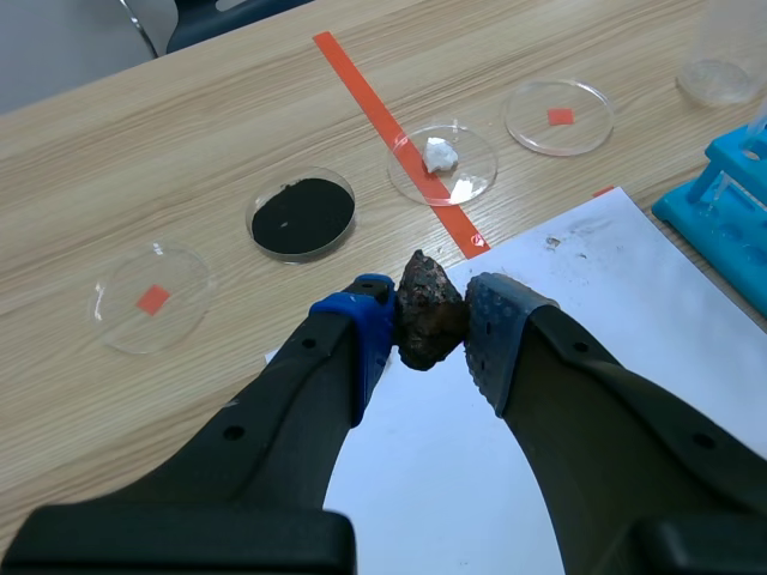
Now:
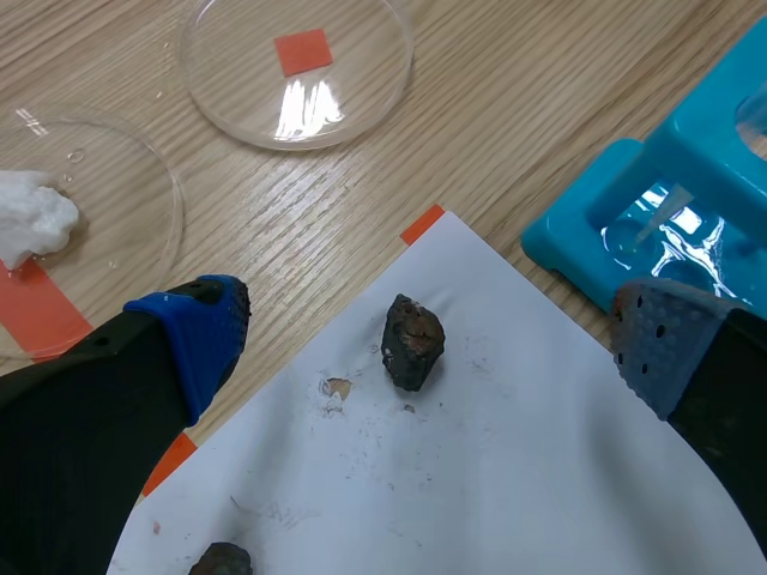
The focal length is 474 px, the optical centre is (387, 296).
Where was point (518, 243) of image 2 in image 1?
[649, 208]
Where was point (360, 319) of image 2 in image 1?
[568, 220]
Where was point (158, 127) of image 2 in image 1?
[490, 135]
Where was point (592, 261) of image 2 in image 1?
[684, 215]
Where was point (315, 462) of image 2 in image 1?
[539, 264]
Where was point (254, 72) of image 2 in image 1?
[536, 121]
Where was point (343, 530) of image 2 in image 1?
[546, 289]
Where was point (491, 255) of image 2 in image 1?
[635, 209]
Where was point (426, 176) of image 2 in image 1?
[609, 174]
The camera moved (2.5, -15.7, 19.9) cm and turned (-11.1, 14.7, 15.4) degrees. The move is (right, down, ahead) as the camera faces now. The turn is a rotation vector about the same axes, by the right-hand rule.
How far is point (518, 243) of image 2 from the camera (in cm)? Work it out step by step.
In image 1: (649, 208)
Lens distortion: small
Corrected for the turn = (649, 208) rotated by (11.1, -14.7, -15.4) degrees = (477, 72)
Shift in y = 72 - 243 = -171 px
Pixels from centre = 72 - 296 = -224 px
Depth = (focal length * move down - pixels from centre * move ahead) / shift = (474 * (-15.7) - (-224) * 19.9) / (-171) = (-7441.8 - (-4457.6)) / (-171) = -2984.2 / (-171) = 17.5 cm
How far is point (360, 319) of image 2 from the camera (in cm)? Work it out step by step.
In image 1: (568, 220)
Lens distortion: small
Corrected for the turn = (568, 220) rotated by (11.1, -14.7, -15.4) degrees = (407, 99)
Shift in y = 99 - 319 = -220 px
Pixels from centre = 99 - 296 = -197 px
Depth = (focal length * move down - pixels from centre * move ahead) / shift = (474 * (-15.7) - (-197) * 19.9) / (-220) = (-7441.8 - (-3920.3)) / (-220) = -3521.5 / (-220) = 16.0 cm
